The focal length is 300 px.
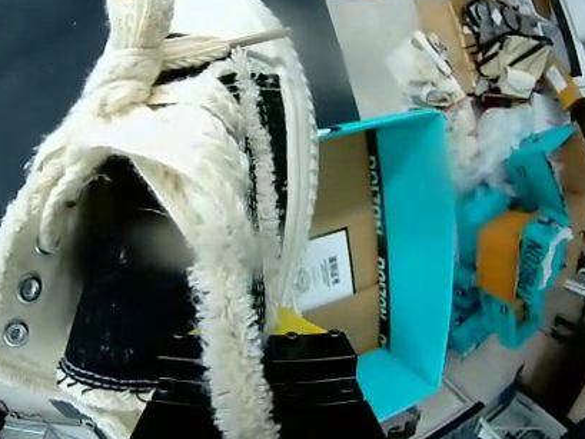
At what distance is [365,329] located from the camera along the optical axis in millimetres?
491

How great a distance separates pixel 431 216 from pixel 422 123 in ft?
0.355

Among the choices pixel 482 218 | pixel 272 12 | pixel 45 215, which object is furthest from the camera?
pixel 482 218

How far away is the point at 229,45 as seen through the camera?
86 millimetres

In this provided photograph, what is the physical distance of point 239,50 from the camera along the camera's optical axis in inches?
3.48

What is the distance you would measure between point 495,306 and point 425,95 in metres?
1.104

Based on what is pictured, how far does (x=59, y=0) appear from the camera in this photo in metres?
0.253

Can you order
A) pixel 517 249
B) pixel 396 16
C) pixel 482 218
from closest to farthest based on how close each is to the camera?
pixel 517 249, pixel 396 16, pixel 482 218

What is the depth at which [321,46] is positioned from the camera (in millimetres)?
378

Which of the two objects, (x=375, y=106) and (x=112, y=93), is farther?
(x=375, y=106)

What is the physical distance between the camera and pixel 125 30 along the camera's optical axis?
65 mm

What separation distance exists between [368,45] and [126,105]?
4.463ft

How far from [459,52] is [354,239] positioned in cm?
137.9

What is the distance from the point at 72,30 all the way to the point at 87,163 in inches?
16.19

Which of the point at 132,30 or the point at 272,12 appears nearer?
the point at 132,30

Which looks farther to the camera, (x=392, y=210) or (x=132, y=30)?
(x=392, y=210)

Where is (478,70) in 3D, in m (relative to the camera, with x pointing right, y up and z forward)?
(0.973, 0.721, 1.187)

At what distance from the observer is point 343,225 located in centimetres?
43.8

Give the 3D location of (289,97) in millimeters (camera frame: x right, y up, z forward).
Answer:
(0, 42, 98)

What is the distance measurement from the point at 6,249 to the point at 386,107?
1.374 meters

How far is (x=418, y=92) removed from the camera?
3.976 ft

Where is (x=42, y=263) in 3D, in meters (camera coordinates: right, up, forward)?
(-0.075, -0.016, 0.068)

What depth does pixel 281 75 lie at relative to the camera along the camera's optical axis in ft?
0.316
